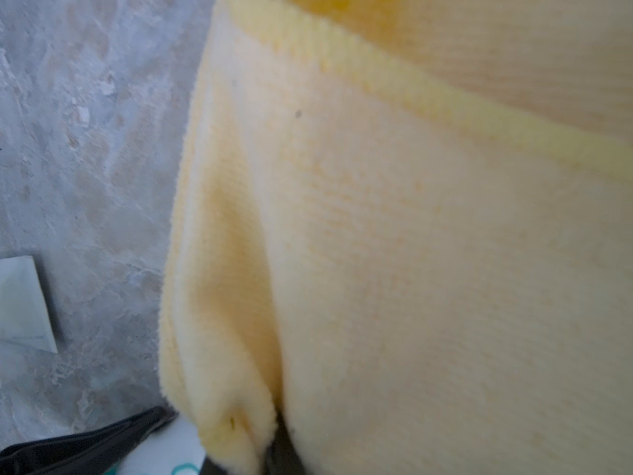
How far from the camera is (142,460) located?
0.348 ft

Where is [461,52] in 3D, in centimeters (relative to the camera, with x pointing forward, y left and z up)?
(7.0, -2.8, 3.4)

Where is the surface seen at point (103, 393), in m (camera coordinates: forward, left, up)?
(0.147, 0.112, -0.076)

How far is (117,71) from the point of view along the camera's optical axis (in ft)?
0.34

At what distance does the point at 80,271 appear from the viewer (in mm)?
130

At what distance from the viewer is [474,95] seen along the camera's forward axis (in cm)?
7.2

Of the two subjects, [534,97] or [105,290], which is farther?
[105,290]

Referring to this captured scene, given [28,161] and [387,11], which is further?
[28,161]

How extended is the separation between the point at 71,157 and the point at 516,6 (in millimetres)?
146

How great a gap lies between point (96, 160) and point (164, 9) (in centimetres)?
5.8

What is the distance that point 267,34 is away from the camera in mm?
63

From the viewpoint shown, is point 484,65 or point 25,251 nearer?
point 484,65

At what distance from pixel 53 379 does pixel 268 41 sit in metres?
0.20

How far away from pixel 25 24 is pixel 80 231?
0.08m

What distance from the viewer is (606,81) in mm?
72

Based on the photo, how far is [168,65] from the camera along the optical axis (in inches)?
3.81

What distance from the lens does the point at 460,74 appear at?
0.07 meters
